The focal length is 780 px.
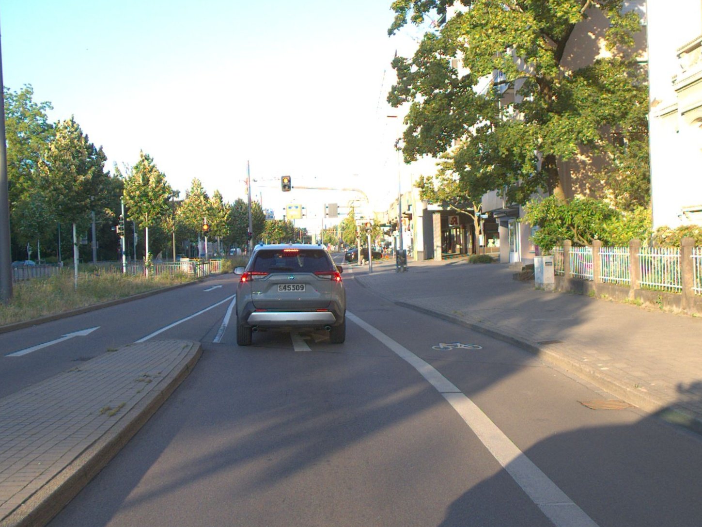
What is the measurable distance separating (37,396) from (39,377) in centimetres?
233

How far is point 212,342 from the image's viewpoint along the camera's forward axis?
13.7 meters

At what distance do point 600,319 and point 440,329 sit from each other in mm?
3016

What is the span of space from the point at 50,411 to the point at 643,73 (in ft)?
83.6

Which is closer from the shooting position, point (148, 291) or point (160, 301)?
point (160, 301)

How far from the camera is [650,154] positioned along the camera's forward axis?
88.4 ft

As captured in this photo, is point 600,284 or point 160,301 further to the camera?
point 160,301

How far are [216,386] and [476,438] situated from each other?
3722mm

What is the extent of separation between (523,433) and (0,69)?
20009mm

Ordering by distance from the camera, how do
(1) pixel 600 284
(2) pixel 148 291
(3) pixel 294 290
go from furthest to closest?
(2) pixel 148 291, (1) pixel 600 284, (3) pixel 294 290

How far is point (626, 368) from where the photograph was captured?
30.5ft

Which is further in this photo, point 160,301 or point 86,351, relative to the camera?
point 160,301

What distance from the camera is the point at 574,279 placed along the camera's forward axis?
21434mm

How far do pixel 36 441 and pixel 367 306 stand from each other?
1684cm

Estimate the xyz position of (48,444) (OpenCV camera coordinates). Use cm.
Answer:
(-227, 129, 589)

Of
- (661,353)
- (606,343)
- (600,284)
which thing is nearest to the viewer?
(661,353)

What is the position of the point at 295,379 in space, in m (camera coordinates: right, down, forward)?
(-0.68, 1.36, 9.62)

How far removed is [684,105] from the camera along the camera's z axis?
19.7 meters

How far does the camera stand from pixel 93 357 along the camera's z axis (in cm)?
1216

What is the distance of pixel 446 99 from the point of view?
25809mm

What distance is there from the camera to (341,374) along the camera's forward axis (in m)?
10.2

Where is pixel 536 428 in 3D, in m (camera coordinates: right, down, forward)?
(1.63, 1.38, 6.90)

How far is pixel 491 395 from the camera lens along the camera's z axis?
8.56m
